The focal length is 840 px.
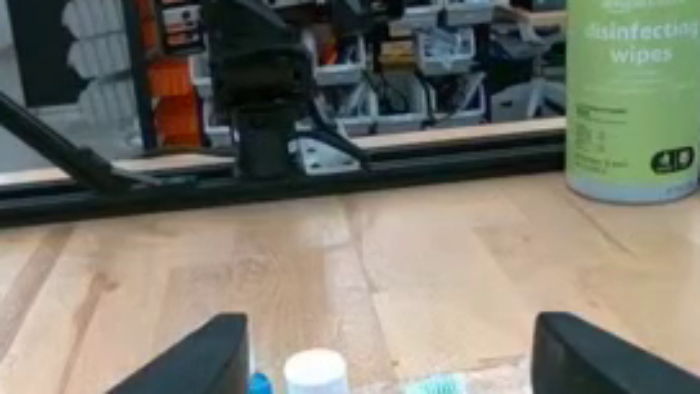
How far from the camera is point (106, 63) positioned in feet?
9.098

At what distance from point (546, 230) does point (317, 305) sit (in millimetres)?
201

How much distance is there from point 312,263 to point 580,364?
0.526m

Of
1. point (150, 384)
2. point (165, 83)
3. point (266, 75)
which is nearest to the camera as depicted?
point (150, 384)

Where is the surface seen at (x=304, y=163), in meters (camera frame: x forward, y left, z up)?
(0.773, 0.043, 0.031)

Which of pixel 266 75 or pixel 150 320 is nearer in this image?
pixel 150 320

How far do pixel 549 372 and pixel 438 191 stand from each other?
64.7cm

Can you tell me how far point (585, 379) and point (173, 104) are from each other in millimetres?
2737

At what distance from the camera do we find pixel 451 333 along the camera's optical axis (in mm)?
502

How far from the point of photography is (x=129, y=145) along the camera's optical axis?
285.2cm

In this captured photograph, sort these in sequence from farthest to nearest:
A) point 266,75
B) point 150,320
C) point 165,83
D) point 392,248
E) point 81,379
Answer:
point 165,83 > point 266,75 > point 392,248 > point 150,320 > point 81,379

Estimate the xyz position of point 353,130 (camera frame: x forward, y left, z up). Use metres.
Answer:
(2.352, -0.007, 0.188)

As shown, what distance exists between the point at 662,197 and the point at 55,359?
1.553 feet

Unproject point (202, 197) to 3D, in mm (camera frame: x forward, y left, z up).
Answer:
(743, 133, 0)

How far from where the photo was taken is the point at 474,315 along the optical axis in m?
0.521

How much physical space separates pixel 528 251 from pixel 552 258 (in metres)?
0.022

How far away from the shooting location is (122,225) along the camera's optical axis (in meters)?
0.718

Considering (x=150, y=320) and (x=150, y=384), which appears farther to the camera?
(x=150, y=320)

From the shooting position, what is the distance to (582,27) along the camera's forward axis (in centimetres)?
66.2

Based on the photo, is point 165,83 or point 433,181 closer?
point 433,181

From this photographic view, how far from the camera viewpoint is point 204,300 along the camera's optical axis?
564 millimetres

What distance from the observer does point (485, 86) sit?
244.4 cm

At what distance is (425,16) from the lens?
2.325m
